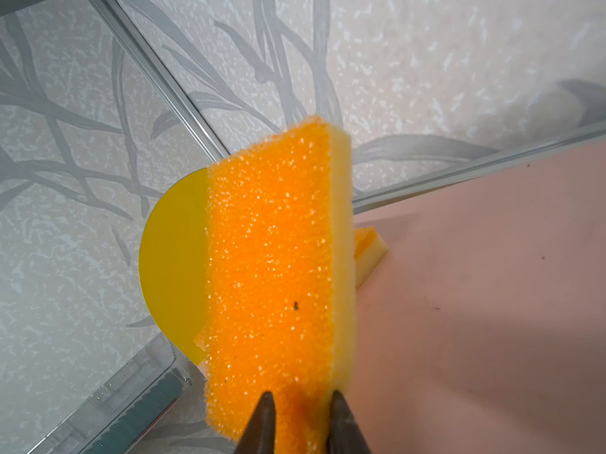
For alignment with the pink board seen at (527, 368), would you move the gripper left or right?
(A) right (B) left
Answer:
A
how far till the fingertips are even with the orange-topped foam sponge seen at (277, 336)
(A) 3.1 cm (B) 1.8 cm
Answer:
B
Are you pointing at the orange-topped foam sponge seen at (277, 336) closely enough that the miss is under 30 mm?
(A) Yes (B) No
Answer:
A
